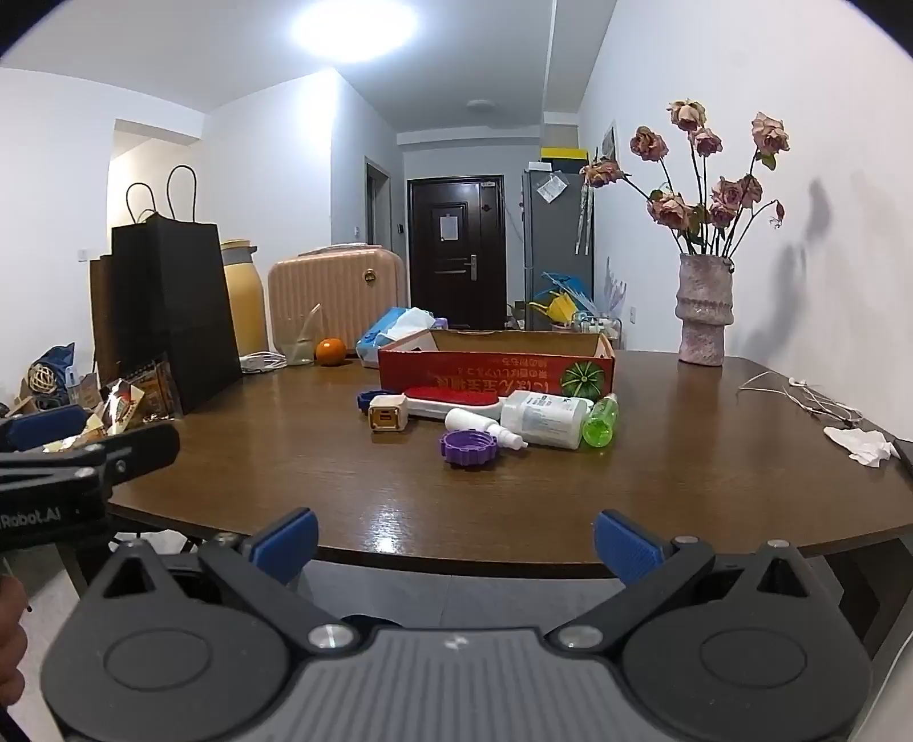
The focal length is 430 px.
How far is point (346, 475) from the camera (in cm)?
38.9
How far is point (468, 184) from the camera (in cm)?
464.3
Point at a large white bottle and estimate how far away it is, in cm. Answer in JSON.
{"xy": [545, 420], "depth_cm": 42.1}
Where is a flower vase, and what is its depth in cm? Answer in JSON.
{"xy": [702, 309], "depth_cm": 76.7}
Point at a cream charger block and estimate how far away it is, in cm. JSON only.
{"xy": [387, 415], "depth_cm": 48.6}
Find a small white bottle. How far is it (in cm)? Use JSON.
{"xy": [483, 426], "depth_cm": 43.6}
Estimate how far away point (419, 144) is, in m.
4.36
